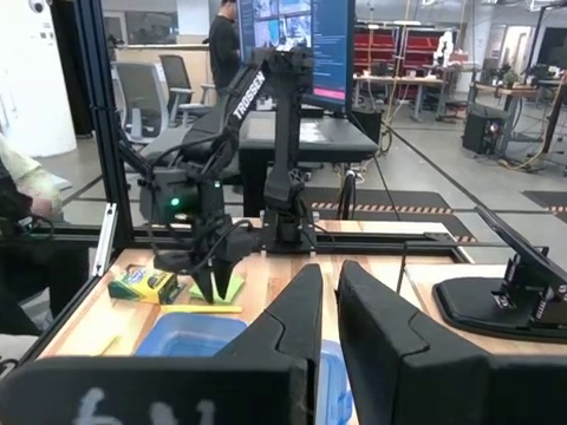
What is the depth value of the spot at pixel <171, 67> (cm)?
334.3

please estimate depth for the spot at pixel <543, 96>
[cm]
374.7

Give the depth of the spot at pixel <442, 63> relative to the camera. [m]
4.372

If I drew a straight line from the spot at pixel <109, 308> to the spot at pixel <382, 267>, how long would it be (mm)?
524

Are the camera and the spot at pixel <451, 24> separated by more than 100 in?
Yes

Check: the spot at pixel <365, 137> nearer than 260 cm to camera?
Yes

